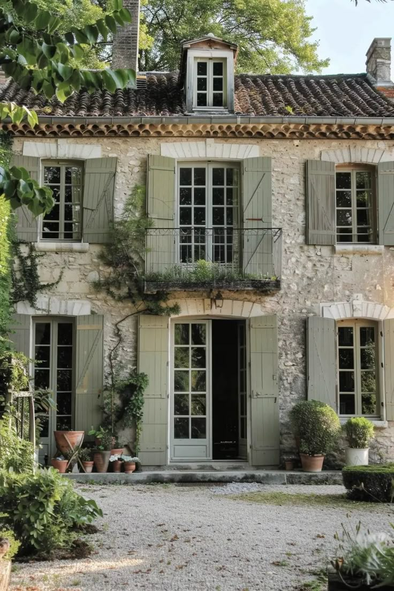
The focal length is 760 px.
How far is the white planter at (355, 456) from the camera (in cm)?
1071.9
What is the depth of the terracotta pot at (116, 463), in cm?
1057.0
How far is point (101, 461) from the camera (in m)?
10.50
